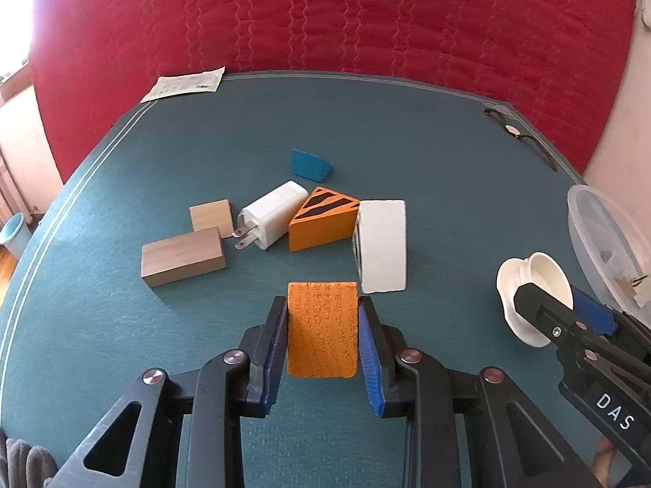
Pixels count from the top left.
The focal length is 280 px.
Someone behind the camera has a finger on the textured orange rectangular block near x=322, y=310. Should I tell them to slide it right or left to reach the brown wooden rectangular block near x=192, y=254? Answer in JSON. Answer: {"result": "left"}
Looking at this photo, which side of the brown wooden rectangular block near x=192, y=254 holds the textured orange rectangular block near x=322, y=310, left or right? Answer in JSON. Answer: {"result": "right"}
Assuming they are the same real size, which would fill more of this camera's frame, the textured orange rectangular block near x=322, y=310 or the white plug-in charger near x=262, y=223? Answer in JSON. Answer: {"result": "the textured orange rectangular block"}
